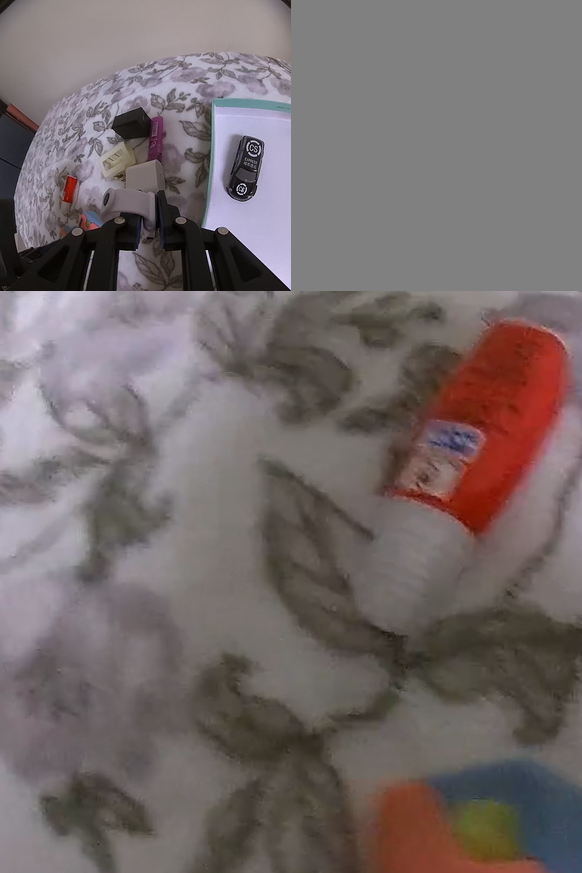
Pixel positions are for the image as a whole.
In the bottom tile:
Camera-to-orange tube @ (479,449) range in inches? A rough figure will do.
5

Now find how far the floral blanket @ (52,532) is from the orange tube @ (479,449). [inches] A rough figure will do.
5

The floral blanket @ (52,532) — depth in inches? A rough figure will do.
7

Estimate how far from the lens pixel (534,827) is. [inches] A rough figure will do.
4

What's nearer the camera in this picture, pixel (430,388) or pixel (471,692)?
pixel (471,692)

